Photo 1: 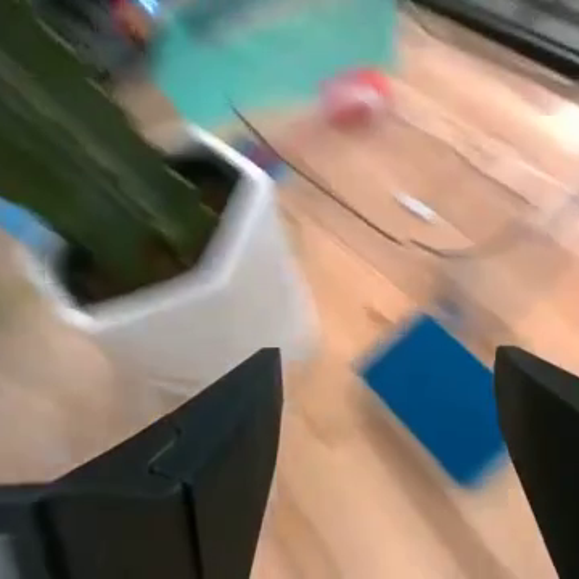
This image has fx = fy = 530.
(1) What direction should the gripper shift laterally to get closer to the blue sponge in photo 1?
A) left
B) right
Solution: B
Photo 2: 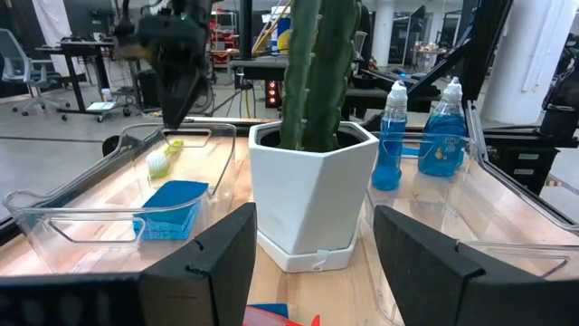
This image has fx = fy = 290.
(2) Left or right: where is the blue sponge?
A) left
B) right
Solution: A
